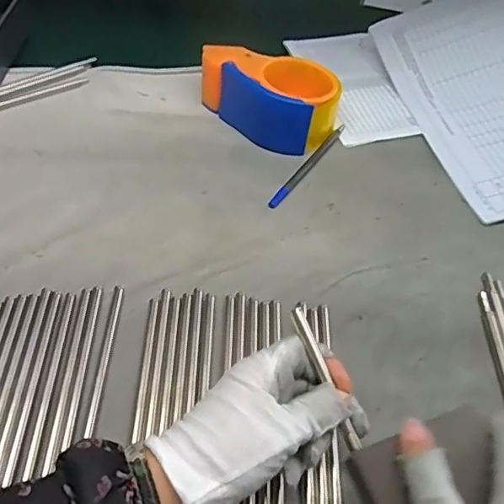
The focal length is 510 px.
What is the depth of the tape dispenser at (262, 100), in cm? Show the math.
Edge pixels: (201, 95), (341, 95)
Physical size ≈ 14.0 cm
Size in the image = 341 − 201 = 140 px
Distance = focal length × physical size / size in the image = 510 × 14.0 / 140 = 51.0 cm
